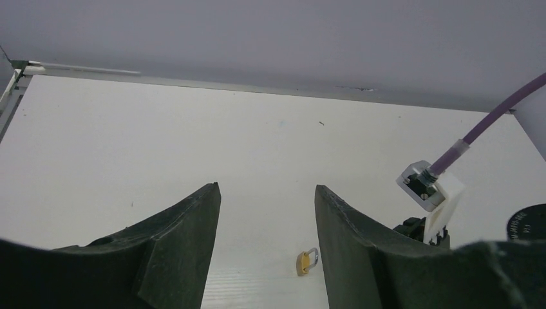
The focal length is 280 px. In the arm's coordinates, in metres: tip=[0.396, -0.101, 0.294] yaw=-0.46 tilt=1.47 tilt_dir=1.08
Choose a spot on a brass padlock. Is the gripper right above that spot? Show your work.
Brass padlock: pixel (304, 265)
Going straight down, the gripper lands at: (229, 279)
Offset right in the picture: about 0.101 m
Offset up in the picture: about 0.020 m
Picture right, in the arm's axes = (cos(yaw), sin(yaw)) = (cos(-0.46), sin(-0.46)) = (0.896, -0.444)
Picture up, in the arm's axes = (-sin(yaw), cos(yaw)) = (0.444, 0.896)
Move = offset right * picture right + offset up * picture up = 0.101 * (0.896, -0.444) + 0.020 * (0.444, 0.896) = (0.099, -0.027) m
Goal = tip + move = (0.396, -0.101) + (0.099, -0.027) = (0.495, -0.128) m
Distance to move = sqrt(0.099^2 + (-0.027)^2) = 0.103 m
Lined up (within 0.02 m)? 0.103 >= 0.02, so no
